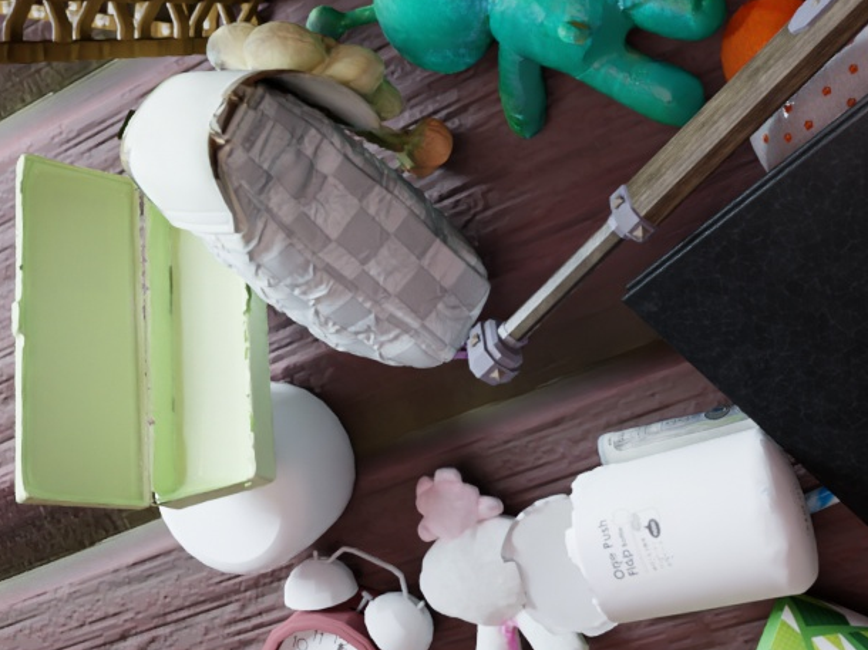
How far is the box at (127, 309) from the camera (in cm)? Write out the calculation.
Edge pixels: (125, 175), (125, 508)
Physical size ~ 16.9 cm
Size in the image = 508 - 175 = 333 px
Focal length ~ 1310 px
Distance from the camera = focal length * physical size / size in the image = 1310 * 16.9 / 333 = 66.5 cm
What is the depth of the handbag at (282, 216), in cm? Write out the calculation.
Edge pixels: (158, 85), (465, 345)
Physical size ~ 18.9 cm
Size in the image = sqrt((465 - 158)**2 + (345 - 85)**2) = 402 px
Distance from the camera = focal length * physical size / size in the image = 1310 * 18.9 / 402 = 61.6 cm
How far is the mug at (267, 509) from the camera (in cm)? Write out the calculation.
Edge pixels: (335, 413), (199, 562)
Physical size ~ 10.8 cm
Size in the image = sqrt((335 - 199)**2 + (562 - 413)**2) = 202 px
Distance from the camera = focal length * physical size / size in the image = 1310 * 10.8 / 202 = 70.0 cm
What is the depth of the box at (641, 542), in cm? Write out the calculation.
Edge pixels: (520, 574), (805, 502)
Physical size ~ 13.9 cm
Size in the image = sqrt((805 - 520)**2 + (574 - 502)**2) = 294 px
Distance from the camera = focal length * physical size / size in the image = 1310 * 13.9 / 294 = 61.9 cm
